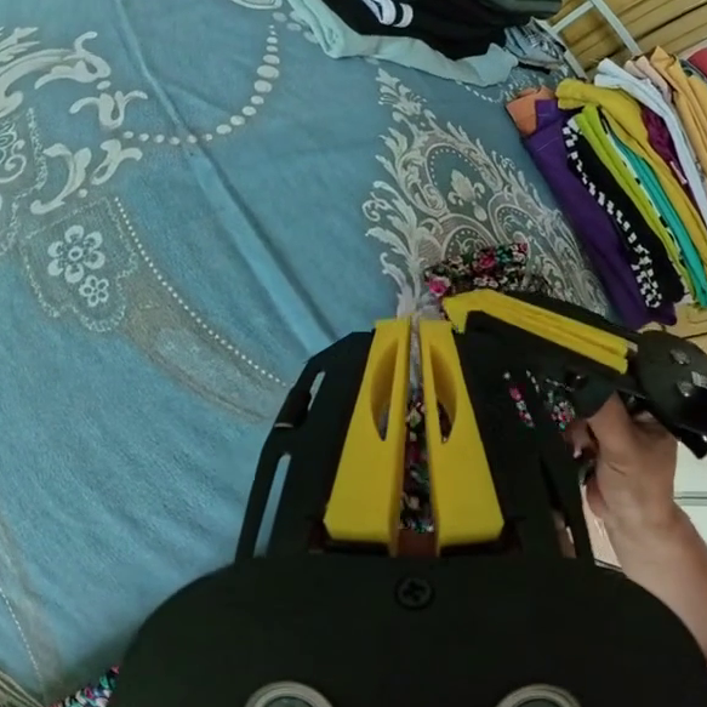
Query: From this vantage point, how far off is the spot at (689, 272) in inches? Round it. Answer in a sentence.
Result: Seen from the camera, the spot at (689, 272) lies at a depth of 17 in.
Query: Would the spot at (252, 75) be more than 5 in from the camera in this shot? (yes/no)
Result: Yes.
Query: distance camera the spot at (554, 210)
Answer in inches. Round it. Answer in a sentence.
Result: Measured from the camera, the spot at (554, 210) is 21 in away.
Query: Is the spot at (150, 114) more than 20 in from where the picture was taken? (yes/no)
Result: No.
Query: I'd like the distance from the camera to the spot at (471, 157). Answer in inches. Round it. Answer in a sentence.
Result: The camera is separated from the spot at (471, 157) by 17 in.
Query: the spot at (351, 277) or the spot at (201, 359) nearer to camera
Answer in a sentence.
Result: In the depth comparison of the spot at (351, 277) and the spot at (201, 359), the closer one is the spot at (201, 359).
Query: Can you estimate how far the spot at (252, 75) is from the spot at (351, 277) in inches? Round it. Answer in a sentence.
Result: The straight-line distance between the spot at (351, 277) and the spot at (252, 75) is 11 in.
